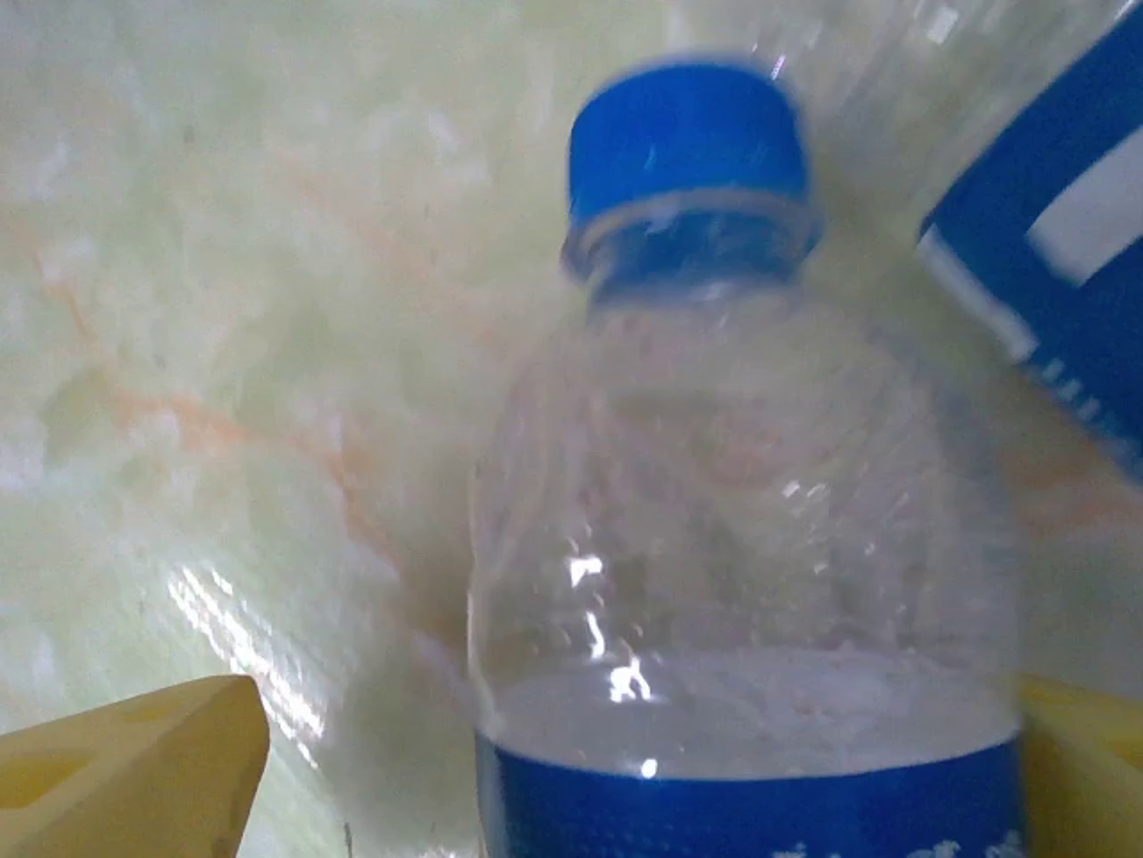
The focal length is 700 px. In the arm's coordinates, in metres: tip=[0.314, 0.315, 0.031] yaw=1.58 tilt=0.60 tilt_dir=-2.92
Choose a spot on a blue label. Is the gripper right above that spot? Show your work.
Blue label: at (750, 807)
Going straight down, the gripper lands at: (589, 702)
Gap right in the picture ≈ 0.018 m
Gap up in the picture ≈ -0.001 m
Picture right, in the arm's axes = (cos(yaw), sin(yaw)) = (cos(1.58), sin(1.58)) = (-0.009, 1.000)
Picture up, in the arm's axes = (-sin(yaw), cos(yaw)) = (-1.000, -0.009)
Move = gap right × picture right + gap up × picture up = 0.018 × (-0.009, 1.000) + (-0.001) × (-1.000, -0.009) = (0.001, 0.018) m
New position = tip + move = (0.314, 0.315) + (0.001, 0.018) = (0.315, 0.333) m
Distance to move = √(0.001² + 0.018²) = 0.018 m
Lined up (within 0.02 m)? 0.018 < 0.02, so yes
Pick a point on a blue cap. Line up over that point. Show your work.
Blue cap: at (684, 134)
Going straight down, the gripper lands at: (589, 702)
Gap right in the picture ≈ 0.017 m
Gap up in the picture ≈ 0.068 m
Picture right, in the arm's axes = (cos(yaw), sin(yaw)) = (cos(1.58), sin(1.58)) = (-0.009, 1.000)
Picture up, in the arm's axes = (-sin(yaw), cos(yaw)) = (-1.000, -0.009)
Move = gap right × picture right + gap up × picture up = 0.017 × (-0.009, 1.000) + 0.068 × (-1.000, -0.009) = (-0.068, 0.016) m
New position = tip + move = (0.314, 0.315) + (-0.068, 0.016) = (0.246, 0.331) m
Distance to move = √((-0.068)² + 0.016²) = 0.070 m
Already lined up (within 0.02 m)? 0.070 ≥ 0.02, so no
